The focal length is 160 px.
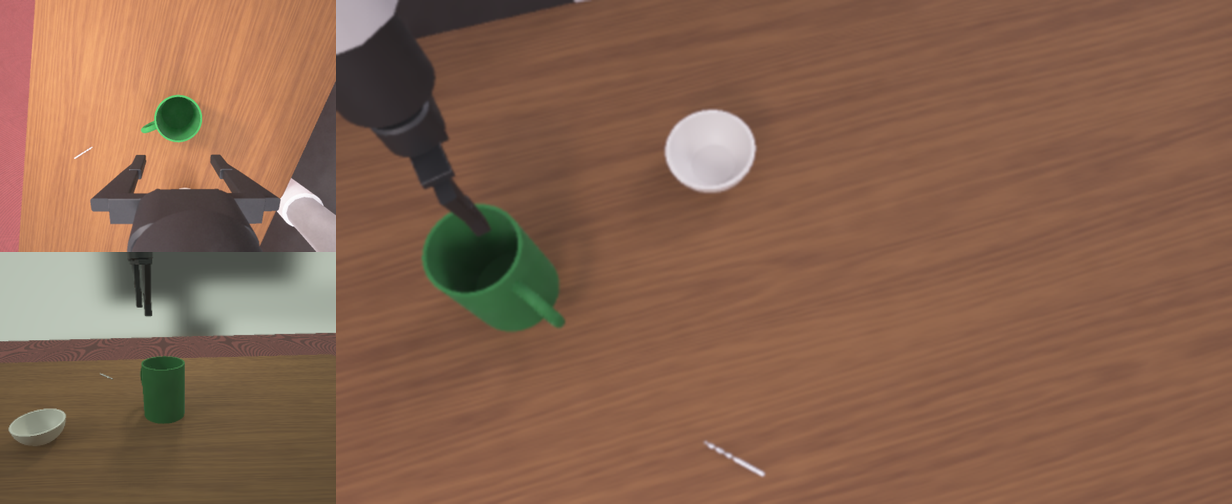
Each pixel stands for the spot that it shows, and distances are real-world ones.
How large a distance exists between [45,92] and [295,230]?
849 mm

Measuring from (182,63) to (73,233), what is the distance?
1.705ft

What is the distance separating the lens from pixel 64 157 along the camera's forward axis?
37.9 centimetres

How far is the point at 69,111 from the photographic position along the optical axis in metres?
0.356

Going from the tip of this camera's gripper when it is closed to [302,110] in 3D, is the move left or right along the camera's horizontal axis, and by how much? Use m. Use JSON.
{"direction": "right", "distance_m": 0.275}

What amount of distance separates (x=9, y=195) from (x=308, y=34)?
89.00 inches

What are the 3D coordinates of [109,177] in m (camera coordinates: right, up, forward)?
(-0.145, -0.127, 0.384)

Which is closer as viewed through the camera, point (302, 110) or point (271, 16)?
point (271, 16)

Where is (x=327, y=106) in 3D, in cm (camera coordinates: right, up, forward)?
(54.1, 6.6, 52.8)

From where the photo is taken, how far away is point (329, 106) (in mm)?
520

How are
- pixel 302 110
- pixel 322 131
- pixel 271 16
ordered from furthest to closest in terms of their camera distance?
1. pixel 322 131
2. pixel 302 110
3. pixel 271 16

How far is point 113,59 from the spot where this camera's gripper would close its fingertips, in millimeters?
271

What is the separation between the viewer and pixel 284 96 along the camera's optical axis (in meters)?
0.326

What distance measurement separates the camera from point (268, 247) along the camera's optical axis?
0.616 metres

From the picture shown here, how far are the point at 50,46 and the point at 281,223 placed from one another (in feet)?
2.967

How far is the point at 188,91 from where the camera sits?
0.334m

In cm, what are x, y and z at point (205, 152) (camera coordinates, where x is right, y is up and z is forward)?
(8.7, -6.0, 35.9)

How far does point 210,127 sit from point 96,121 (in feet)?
0.855

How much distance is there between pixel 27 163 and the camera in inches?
15.25

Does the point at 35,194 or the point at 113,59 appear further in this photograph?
the point at 35,194

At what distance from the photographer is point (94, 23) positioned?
1.040 ft

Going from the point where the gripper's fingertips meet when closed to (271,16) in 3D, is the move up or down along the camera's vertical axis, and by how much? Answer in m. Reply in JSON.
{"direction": "up", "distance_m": 0.245}

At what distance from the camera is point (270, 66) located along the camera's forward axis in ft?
1.038

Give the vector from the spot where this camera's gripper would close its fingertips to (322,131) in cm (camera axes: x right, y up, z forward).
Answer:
(50.9, 1.8, 35.8)

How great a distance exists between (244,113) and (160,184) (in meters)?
0.255

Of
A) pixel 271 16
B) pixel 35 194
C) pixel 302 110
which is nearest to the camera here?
pixel 271 16

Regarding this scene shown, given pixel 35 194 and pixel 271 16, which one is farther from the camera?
pixel 35 194
